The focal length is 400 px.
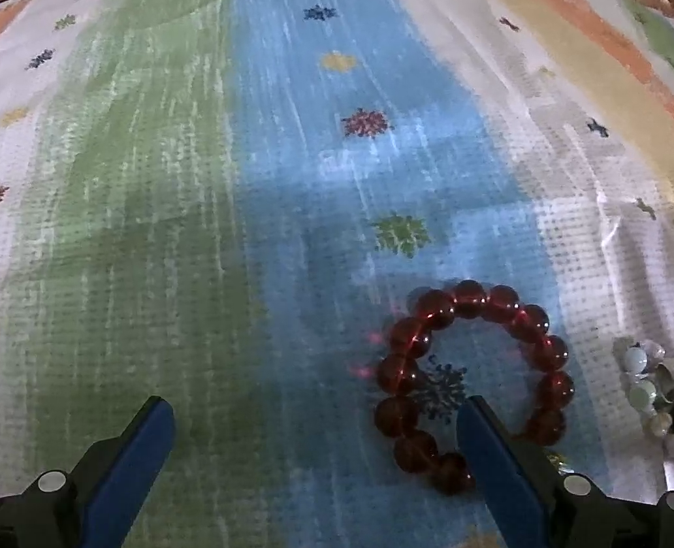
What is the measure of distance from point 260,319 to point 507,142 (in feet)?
0.453

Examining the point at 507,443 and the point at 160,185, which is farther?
the point at 160,185

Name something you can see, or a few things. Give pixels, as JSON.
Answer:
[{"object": "red bead bracelet", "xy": [471, 375]}]

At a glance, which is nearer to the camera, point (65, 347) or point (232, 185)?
point (65, 347)

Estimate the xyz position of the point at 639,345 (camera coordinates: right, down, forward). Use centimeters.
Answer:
(12.4, 2.7, 12.7)

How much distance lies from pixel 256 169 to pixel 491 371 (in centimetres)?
11.5

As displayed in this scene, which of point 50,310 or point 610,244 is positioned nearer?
point 50,310

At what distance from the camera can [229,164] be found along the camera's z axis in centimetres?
15.5

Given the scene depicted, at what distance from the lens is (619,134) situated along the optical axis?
0.190m

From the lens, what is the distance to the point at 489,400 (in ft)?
0.395

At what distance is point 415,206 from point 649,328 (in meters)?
0.116

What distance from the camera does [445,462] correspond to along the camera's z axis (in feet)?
0.354

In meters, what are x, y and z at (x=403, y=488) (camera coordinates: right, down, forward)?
(0.021, 0.063, 0.106)

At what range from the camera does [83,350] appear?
0.378 feet

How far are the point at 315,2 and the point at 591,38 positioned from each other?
260mm

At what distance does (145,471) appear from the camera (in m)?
0.083

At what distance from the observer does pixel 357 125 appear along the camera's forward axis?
0.554 ft

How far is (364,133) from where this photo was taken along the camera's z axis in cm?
16.7
